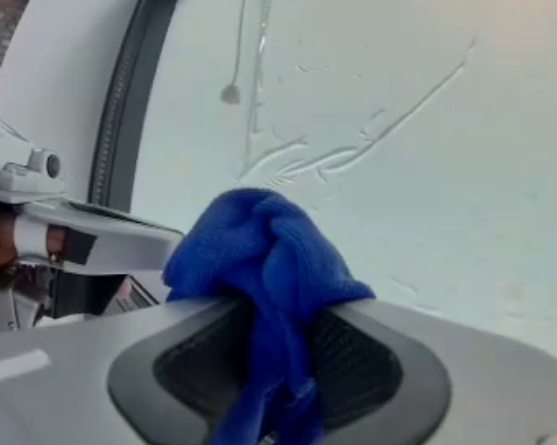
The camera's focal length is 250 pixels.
By my estimate, the point at (441, 266) is 16.4 cm from the camera.
The distance separating the rounded wad at (262, 248) and the point at (245, 165) is roughly 21.2 cm.
Of the point at (378, 181) and the rounded wad at (262, 248), the one farther from the camera is the point at (378, 181).
